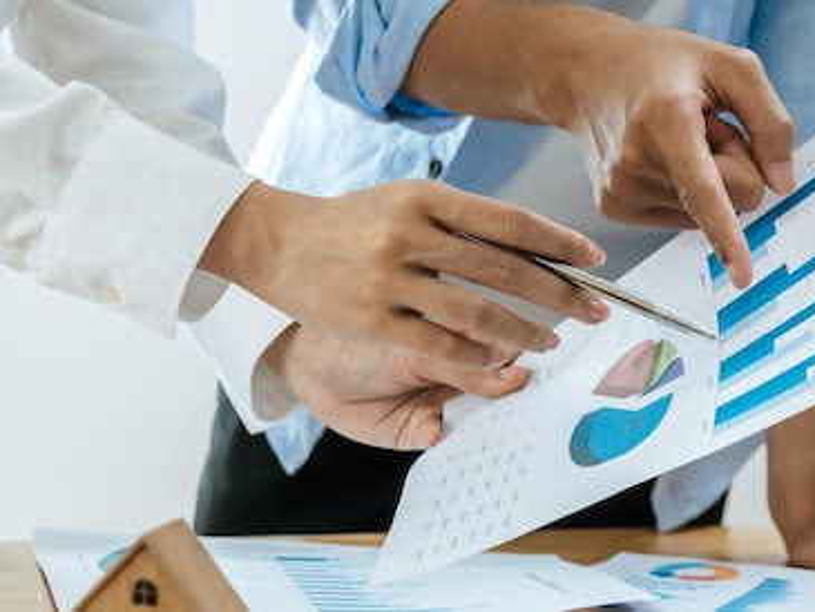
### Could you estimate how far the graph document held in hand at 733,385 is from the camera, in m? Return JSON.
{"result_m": 1.123}

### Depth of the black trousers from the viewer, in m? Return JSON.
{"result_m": 1.528}

